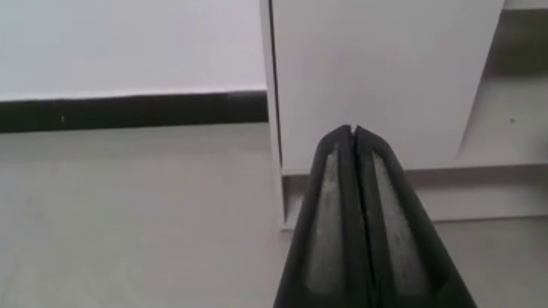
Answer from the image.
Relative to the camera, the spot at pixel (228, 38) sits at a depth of 35.1 inches.
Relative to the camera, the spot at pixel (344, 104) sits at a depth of 25.3 inches.
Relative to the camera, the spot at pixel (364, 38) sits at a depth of 22.6 inches.
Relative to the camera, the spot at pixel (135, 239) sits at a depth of 33.4 inches.
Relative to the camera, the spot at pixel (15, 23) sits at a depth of 34.1 inches.
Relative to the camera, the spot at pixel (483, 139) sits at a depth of 30.1 inches.
